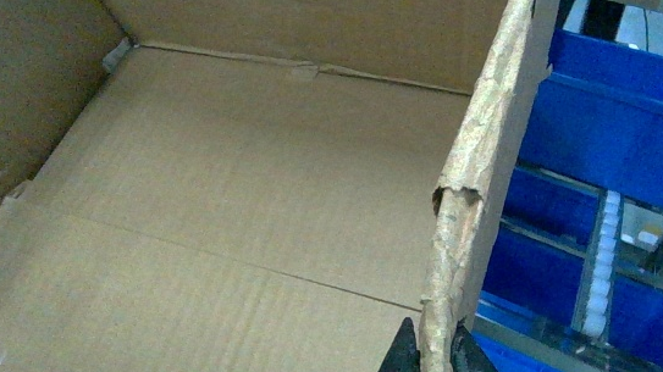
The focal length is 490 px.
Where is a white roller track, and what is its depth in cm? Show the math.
Position in the image: (596, 271)
Edges: (584, 263), (614, 268)
Apparent size = sqrt((614 - 584)^2 + (268 - 263)^2) = 30 px
Actual size ≈ 4.2 cm
Depth = focal length * actual size / apparent size = 490 * 4.2 / 30 = 68.6 cm
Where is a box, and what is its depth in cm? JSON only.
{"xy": [205, 282], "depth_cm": 27.9}
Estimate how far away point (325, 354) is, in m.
0.254
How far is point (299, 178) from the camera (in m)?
0.306
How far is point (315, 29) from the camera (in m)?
0.303
